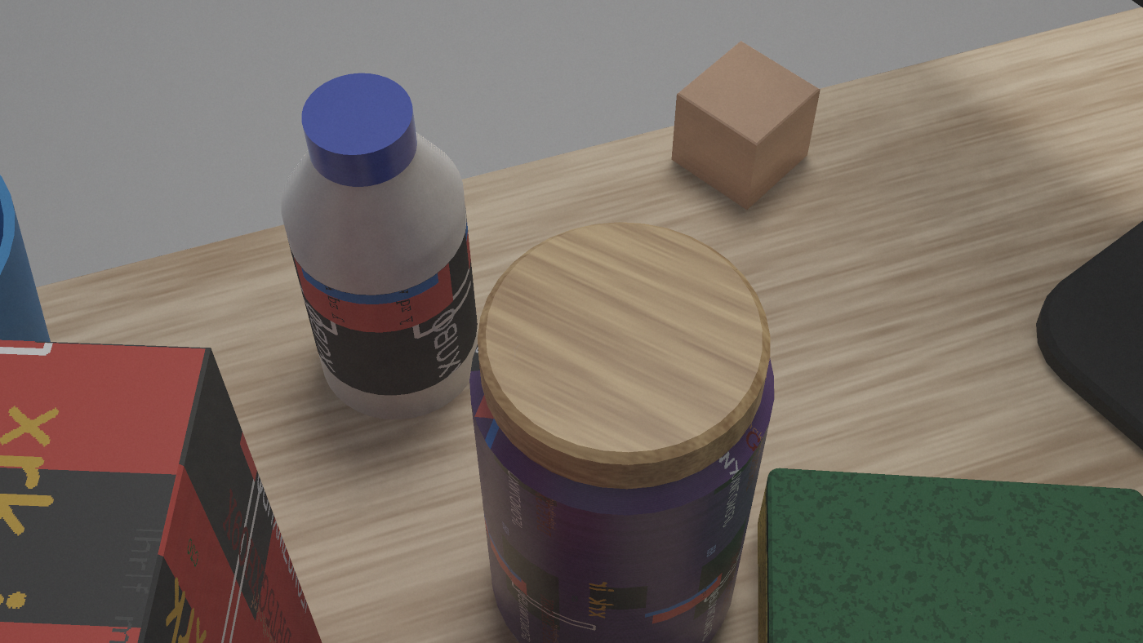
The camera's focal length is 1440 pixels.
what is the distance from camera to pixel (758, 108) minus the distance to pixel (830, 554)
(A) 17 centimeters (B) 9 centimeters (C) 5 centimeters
B
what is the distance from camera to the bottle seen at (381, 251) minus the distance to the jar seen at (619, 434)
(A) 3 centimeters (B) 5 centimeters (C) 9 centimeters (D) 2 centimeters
C
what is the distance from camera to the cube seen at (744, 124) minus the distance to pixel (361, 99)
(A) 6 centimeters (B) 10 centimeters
B
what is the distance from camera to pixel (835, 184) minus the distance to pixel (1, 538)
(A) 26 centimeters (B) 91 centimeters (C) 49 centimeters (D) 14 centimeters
A
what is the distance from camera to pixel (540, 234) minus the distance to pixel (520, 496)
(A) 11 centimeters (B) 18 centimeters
B
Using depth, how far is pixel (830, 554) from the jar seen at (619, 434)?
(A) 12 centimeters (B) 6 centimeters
A
